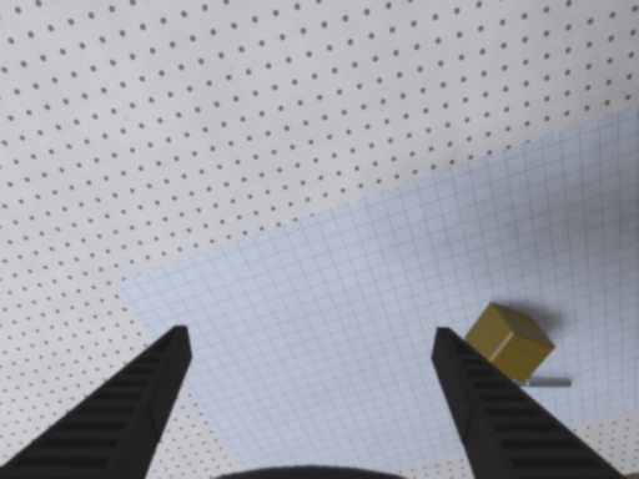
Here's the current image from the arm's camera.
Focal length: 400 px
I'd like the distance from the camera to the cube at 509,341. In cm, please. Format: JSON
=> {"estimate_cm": 23.2}
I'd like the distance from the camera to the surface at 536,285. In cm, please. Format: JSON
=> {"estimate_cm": 25.4}
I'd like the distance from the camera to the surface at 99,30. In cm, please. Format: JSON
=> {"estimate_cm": 18.5}
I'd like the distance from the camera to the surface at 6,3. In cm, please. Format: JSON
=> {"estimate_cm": 17.9}
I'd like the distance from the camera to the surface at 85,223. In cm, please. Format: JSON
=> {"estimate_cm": 22.8}
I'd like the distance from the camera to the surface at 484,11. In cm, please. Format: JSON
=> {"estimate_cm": 18.6}
